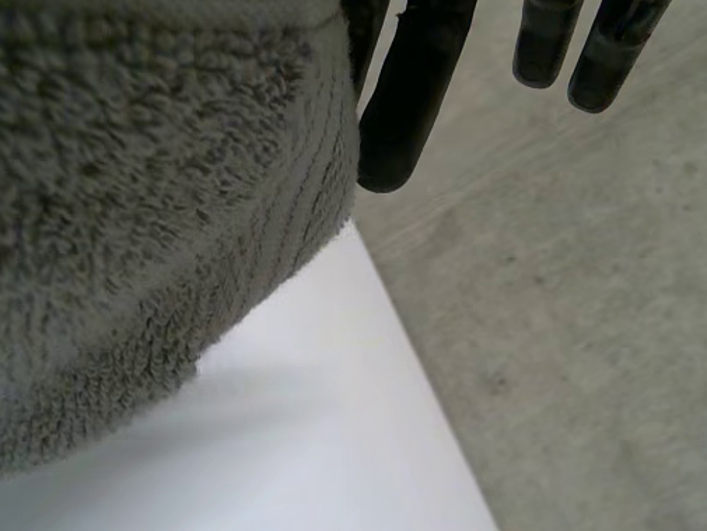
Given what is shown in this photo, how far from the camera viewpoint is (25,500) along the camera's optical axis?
0.28 meters

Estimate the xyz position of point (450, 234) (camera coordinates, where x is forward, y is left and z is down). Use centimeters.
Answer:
(65.1, -11.5, -3.7)

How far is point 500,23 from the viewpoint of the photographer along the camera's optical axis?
0.64m

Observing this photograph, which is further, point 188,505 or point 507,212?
point 507,212

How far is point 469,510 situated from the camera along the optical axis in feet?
1.86

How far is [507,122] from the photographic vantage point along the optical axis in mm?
624

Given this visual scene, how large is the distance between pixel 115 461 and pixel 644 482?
0.48 meters

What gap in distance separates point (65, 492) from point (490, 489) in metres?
0.45

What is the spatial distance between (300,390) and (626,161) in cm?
40.2

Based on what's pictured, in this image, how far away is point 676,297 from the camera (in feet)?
1.73

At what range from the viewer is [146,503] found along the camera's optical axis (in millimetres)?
320

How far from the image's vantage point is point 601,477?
55.3cm

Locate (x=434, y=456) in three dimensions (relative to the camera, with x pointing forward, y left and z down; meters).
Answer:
(0.568, -0.083, 0.193)

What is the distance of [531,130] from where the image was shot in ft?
2.00

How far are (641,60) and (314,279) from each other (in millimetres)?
413

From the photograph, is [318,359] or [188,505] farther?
[318,359]

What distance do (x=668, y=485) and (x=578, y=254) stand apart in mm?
236

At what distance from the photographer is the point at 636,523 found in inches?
21.07

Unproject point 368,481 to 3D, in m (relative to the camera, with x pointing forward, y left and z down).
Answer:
(0.463, -0.013, 0.177)

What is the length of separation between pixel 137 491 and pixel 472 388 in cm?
39.8
